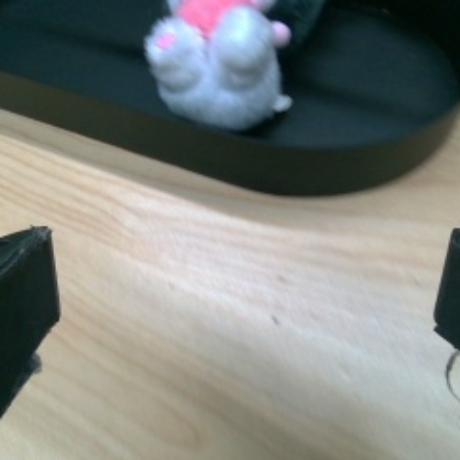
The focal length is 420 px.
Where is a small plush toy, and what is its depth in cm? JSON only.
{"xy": [213, 43], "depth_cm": 16.0}
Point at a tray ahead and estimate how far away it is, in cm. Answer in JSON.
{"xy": [45, 56], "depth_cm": 24.2}
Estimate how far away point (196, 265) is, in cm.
15.9
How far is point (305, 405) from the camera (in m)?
0.129
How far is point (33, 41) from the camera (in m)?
0.252
